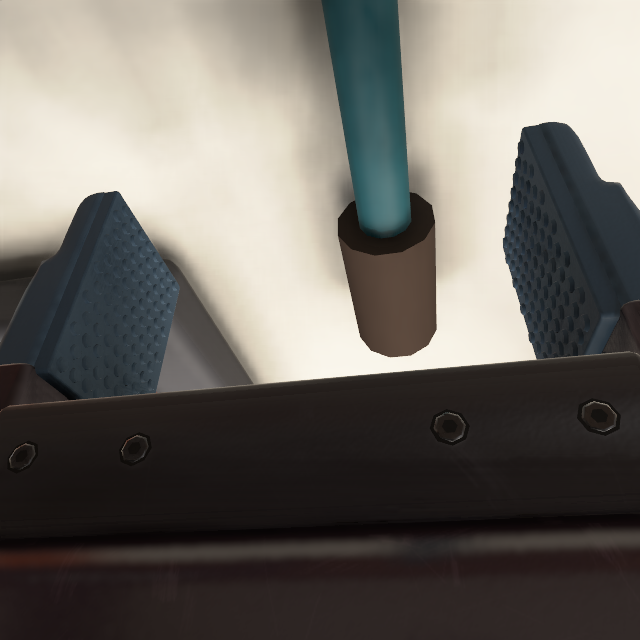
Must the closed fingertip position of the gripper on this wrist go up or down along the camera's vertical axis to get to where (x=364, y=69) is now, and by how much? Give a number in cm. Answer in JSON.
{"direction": "up", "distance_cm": 3.5}

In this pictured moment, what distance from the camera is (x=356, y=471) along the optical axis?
0.061 m

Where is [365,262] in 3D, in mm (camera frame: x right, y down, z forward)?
(15, -19, 164)

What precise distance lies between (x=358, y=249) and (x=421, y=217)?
25 millimetres

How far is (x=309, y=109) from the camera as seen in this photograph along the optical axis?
153 millimetres

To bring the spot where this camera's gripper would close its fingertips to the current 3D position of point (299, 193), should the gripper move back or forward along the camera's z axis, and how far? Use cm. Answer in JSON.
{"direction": "forward", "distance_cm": 5.1}

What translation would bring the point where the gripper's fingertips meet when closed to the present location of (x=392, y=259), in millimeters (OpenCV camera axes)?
(23, 7, 31)

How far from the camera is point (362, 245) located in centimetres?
16.3

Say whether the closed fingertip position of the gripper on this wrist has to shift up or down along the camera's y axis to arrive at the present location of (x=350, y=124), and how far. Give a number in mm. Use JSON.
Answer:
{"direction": "up", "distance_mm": 27}

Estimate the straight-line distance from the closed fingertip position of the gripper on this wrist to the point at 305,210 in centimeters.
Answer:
6.0

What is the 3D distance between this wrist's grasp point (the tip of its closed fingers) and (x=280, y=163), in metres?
0.051

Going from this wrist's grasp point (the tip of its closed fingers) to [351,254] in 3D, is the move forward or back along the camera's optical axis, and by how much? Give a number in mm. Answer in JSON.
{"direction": "forward", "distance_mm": 37}

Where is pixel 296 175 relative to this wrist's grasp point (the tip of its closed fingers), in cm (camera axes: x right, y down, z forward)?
(-0.9, -2.5, 4.5)

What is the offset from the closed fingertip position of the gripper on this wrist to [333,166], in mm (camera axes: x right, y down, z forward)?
(4, -27, 42)

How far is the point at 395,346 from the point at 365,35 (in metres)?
0.116

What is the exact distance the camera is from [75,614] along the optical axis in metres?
0.057

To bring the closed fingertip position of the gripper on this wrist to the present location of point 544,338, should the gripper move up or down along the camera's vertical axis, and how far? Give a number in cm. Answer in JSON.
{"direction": "down", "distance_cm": 3.0}

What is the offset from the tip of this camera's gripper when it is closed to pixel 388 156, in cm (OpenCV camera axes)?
(1.9, -2.0, 1.1)

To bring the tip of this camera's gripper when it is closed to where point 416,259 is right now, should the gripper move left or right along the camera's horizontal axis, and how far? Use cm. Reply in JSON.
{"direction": "right", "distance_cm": 3.2}

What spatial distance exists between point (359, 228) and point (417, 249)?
0.022 meters
